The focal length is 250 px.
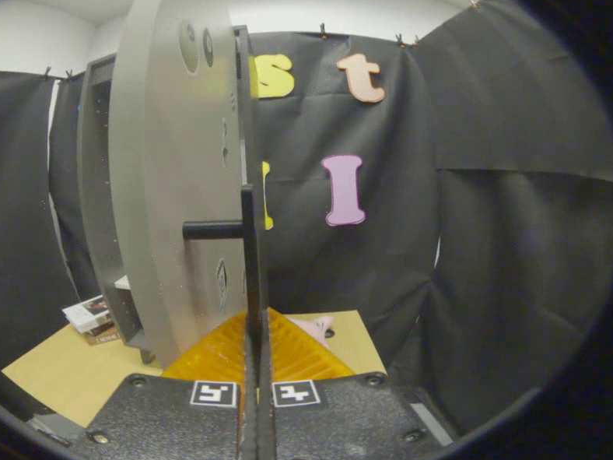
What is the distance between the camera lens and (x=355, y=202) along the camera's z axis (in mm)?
521

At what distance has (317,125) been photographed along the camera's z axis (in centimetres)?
46.5

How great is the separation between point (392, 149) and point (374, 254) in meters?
0.27

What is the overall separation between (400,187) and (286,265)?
12.76 inches

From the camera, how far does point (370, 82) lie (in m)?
0.46

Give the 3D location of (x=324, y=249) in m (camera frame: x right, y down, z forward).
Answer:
(0.041, 0.049, 0.562)

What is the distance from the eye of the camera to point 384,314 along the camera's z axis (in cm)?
63.9

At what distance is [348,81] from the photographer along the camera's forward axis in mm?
448

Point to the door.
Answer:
(174, 187)

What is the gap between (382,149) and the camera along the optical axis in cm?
49.9

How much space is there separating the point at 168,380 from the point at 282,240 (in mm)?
485

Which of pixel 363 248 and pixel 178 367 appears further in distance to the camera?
pixel 363 248

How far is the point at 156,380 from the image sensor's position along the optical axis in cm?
5.7

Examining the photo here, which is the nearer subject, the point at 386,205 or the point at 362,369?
the point at 362,369

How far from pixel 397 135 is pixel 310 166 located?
0.22 meters

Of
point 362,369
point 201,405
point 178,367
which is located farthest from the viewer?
point 362,369

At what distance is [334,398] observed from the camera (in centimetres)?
6.0

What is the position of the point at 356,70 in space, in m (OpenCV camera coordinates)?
(0.132, -0.387, 0.443)
